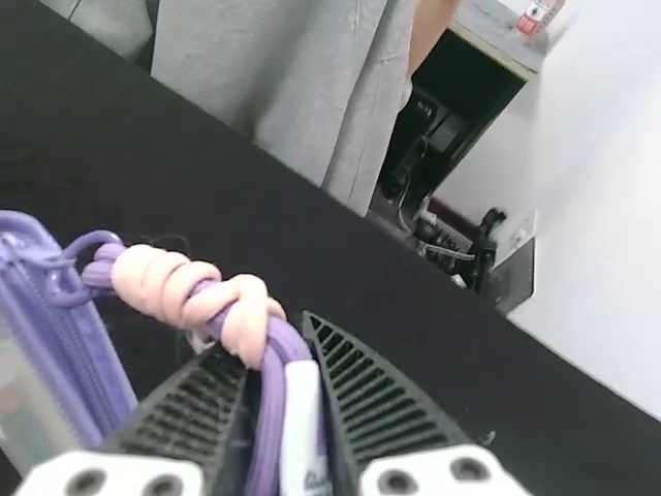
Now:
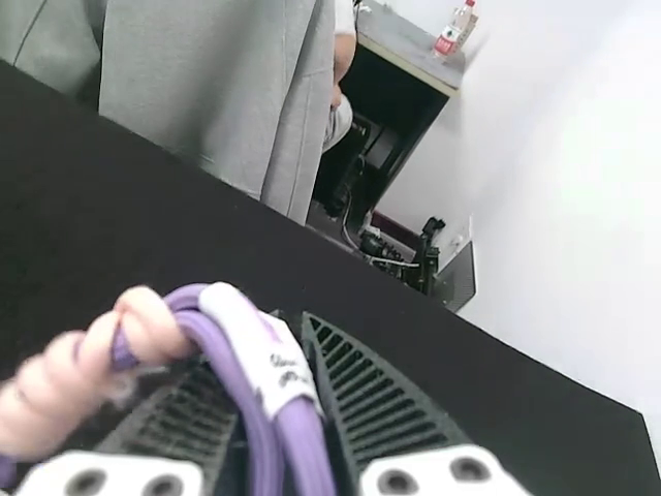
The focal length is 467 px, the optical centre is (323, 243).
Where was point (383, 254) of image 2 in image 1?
[438, 242]
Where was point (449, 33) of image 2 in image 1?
[534, 11]
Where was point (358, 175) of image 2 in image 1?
[420, 157]
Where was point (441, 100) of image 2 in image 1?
[517, 84]
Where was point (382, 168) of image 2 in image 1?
[445, 152]
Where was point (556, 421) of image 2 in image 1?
[610, 447]
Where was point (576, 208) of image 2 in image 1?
[657, 213]
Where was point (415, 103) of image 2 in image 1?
[488, 86]
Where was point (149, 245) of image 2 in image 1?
[203, 224]
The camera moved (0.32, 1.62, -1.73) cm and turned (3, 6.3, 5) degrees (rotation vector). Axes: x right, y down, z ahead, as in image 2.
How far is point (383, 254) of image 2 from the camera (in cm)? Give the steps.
Match in image 1: (438, 242)
Lens distortion: small
Without the rotation = (438, 242) rotated by (-3, -6.3, -5) degrees = (385, 259)
Shift in y = 259 − 254 = 5 px, too small to triangulate
Depth ≈ 182.2 cm
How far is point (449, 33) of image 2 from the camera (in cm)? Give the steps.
Match in image 1: (534, 11)
Lens distortion: small
Without the rotation = (534, 11) rotated by (-3, -6.3, -5) degrees = (452, 35)
Shift in x = 452 − 449 = 3 px, too small to triangulate
Depth ≈ 165.5 cm
